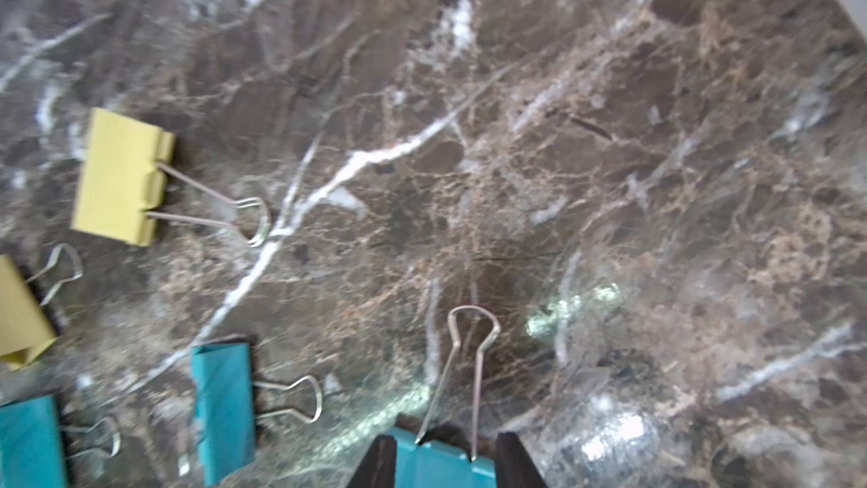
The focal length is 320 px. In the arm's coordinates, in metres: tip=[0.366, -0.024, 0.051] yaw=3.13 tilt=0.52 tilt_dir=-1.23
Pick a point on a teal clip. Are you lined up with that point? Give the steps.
Teal clip: pixel (444, 485)
Going straight down, the gripper lands at: (460, 403)
Offset right in the image: about -0.005 m
Offset up in the image: about -0.025 m
Image right, in the arm's axes = (cos(yaw), sin(yaw)) = (cos(3.13), sin(3.13)) = (-1.000, 0.012)
Image up, in the arm's axes = (-sin(yaw), cos(yaw)) = (-0.012, -1.000)
Move = offset right * image right + offset up * image up = -0.005 * (-1.000, 0.012) + (-0.025) * (-0.012, -1.000) = (0.005, 0.025) m
Goal = tip + move = (0.366, -0.024) + (0.005, 0.025) = (0.371, 0.001) m
Length of the move = sqrt(0.005^2 + 0.025^2) = 0.025 m
Lined up (within 0.02 m)? 0.025 >= 0.02, so no
